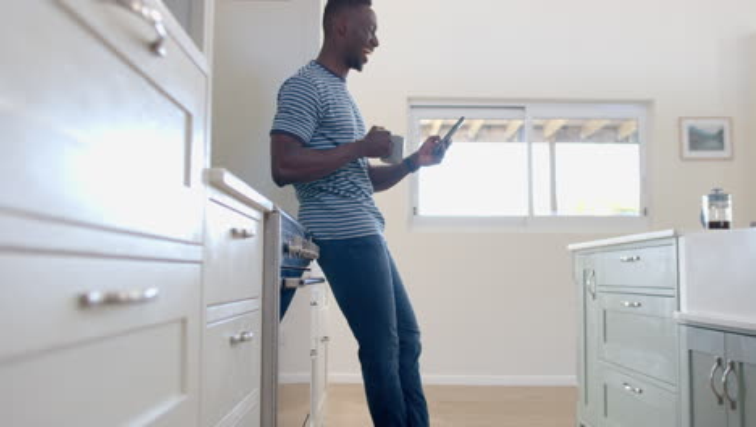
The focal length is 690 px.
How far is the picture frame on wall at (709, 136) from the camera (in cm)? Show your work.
Edges: (680, 139), (732, 139)
Physical size ≈ 34.6 cm
Size in pixels = 732 − 680 = 52 px
Depth = focal length × physical size / size in pixels = 690 × 34.6 / 52 = 459.1 cm
